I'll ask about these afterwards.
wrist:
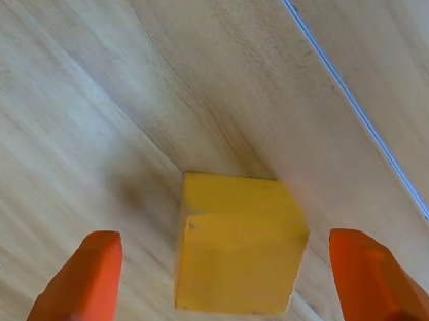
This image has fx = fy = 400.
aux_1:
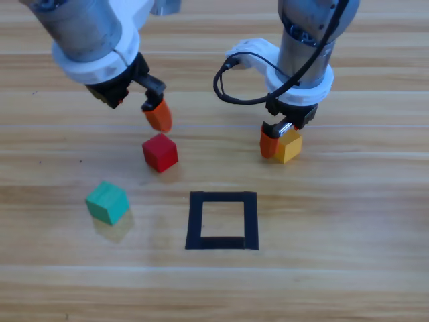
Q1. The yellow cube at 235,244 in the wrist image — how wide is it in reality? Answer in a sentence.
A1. The real-world width of the yellow cube at 235,244 in the wrist image is close to 0.041m.

